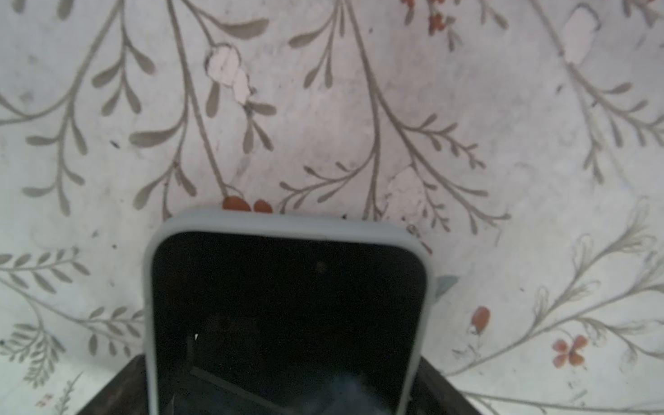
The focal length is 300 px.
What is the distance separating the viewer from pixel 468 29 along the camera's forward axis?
0.256 feet

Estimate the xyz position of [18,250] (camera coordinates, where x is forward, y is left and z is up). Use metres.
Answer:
(0.071, 0.088, -0.012)

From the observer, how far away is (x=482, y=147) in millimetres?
88

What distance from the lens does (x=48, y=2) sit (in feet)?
0.19

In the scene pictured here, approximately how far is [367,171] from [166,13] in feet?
0.20

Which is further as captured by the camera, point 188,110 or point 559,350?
point 559,350

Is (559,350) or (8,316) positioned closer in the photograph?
(8,316)

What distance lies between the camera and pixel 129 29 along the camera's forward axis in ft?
0.21

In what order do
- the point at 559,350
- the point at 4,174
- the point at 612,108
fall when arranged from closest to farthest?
the point at 4,174 < the point at 612,108 < the point at 559,350

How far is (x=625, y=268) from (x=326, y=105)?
10.0cm

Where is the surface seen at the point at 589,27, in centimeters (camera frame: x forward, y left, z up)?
(8.4, -6.0, 4.0)

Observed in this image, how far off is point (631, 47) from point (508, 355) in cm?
8.5

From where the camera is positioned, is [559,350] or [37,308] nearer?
[37,308]

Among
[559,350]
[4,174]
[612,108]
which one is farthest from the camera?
[559,350]

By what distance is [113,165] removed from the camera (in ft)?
0.23

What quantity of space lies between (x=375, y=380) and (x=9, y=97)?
11.8 cm

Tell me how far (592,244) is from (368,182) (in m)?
0.07

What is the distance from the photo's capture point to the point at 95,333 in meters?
0.08

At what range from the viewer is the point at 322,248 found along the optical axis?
77 mm

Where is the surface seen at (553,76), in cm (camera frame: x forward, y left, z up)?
(8.6, -5.3, 3.1)

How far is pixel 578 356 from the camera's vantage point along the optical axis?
4.53 inches

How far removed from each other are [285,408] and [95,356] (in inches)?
2.40

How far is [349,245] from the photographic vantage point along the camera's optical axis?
3.08 inches
